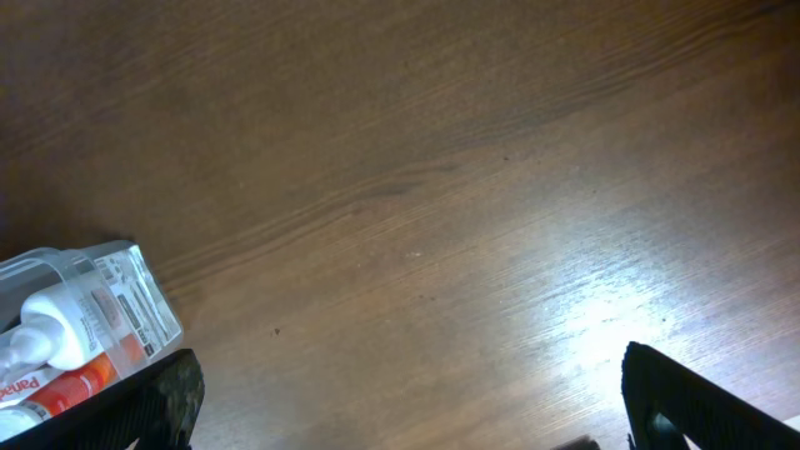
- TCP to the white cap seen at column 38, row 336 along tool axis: 5.6 in
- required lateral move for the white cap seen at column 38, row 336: left
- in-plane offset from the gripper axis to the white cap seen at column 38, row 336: left 9.6 in, then down 4.4 in
